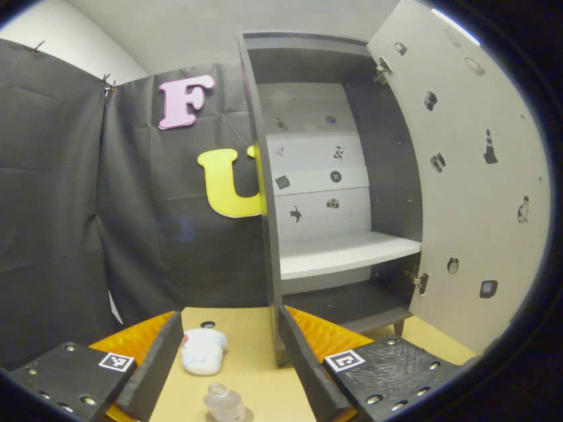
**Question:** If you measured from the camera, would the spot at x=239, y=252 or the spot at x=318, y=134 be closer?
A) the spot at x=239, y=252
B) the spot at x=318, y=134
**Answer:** B) the spot at x=318, y=134

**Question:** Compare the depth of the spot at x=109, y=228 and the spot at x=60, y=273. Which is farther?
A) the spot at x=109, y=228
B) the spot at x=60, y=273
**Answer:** A) the spot at x=109, y=228

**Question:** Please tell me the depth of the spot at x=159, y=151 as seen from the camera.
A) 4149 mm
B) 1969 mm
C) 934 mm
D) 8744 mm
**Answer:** C) 934 mm

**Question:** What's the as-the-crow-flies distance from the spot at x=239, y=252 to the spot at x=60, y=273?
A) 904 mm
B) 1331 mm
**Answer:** A) 904 mm

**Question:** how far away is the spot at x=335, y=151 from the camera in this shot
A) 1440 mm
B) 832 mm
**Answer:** B) 832 mm

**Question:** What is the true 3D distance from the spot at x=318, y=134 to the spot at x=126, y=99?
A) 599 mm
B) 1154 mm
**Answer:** B) 1154 mm

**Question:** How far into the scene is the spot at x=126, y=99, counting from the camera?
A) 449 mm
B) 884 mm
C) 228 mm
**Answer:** B) 884 mm

